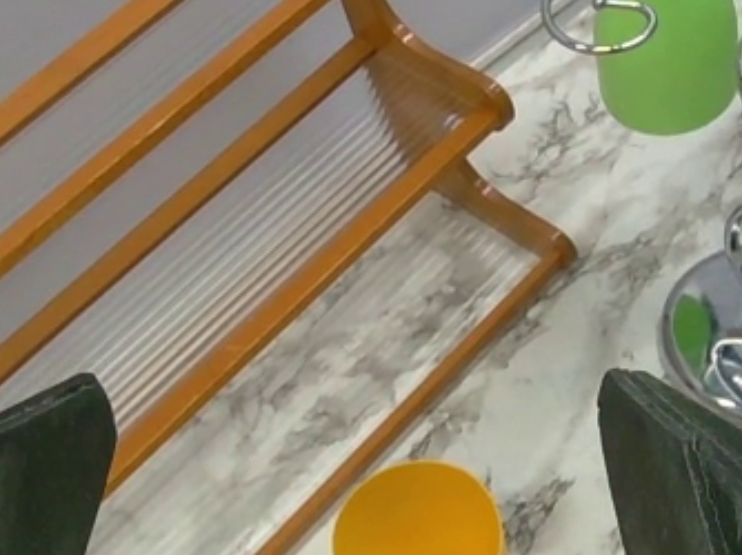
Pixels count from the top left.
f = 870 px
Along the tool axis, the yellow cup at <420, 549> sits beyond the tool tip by 12 cm.
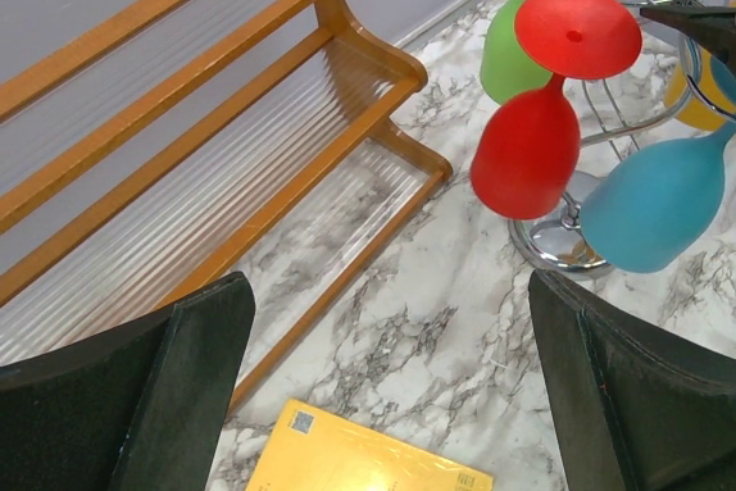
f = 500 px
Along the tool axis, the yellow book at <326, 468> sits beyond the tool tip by 4 cm.
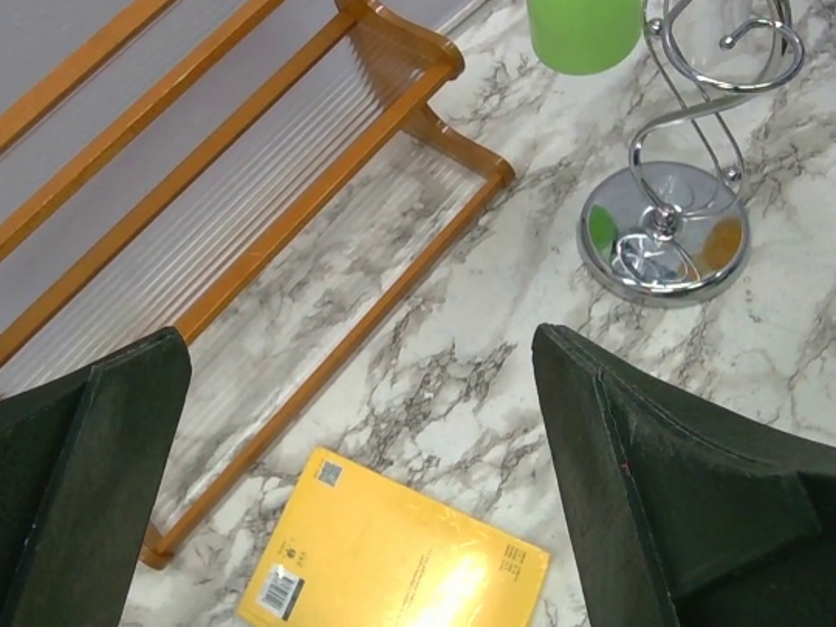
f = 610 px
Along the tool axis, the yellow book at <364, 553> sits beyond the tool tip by 5 cm.
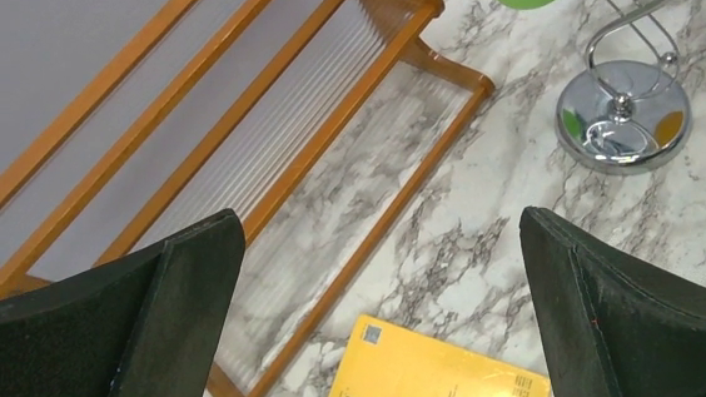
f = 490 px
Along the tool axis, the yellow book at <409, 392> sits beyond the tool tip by 5 cm.
